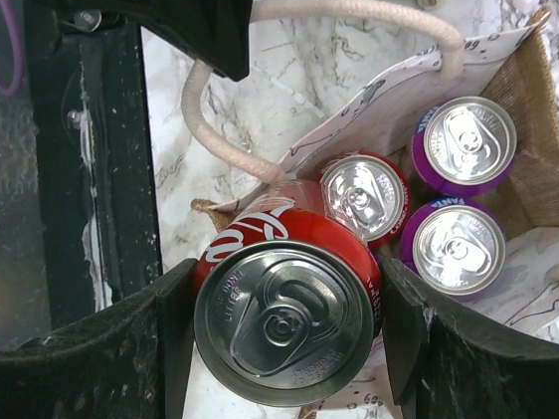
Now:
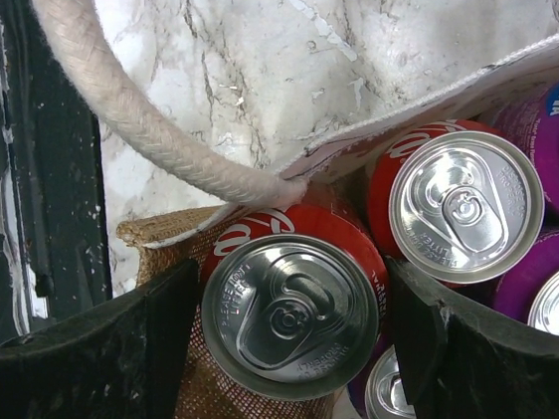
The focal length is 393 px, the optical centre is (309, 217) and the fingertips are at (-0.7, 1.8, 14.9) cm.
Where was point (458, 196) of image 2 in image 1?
[355, 193]
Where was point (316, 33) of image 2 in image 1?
[296, 102]
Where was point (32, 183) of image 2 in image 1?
[109, 223]
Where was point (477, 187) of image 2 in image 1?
[367, 186]
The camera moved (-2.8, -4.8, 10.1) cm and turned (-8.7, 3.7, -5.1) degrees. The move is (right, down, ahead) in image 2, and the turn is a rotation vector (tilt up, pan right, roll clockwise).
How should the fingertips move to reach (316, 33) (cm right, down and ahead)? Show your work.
Same point in image 1: (296, 102)
Lens distortion: small
Corrected for the turn = (296, 102) rotated by (8.7, -3.7, 5.1) degrees = (283, 31)
Disparity in x = 283 - 316 = -33 px
Pixels from centre = 283 - 309 = -26 px
Depth = (focal length · move right - pixels from centre · move ahead) / disparity = (393 · (-2.8) - (-26) · 10.1) / (-33) = (-1100.4 - (-262.6)) / (-33) = -837.8 / (-33) = 25.4 cm
Right of the camera = (x - centre x) · depth / focal length = (316 - 309) · 25.4 / 393 = 0.5 cm
Down from the camera = (y - centre y) · depth / focal length = (33 - 217) · 25.4 / 393 = -11.9 cm
From the fingertips = (right, down, depth) - fingertips = (0.5, -11.9, 25.4) - (-0.7, 1.8, 14.9) = (1.2, -13.7, 10.5) cm
Between the fingers? no
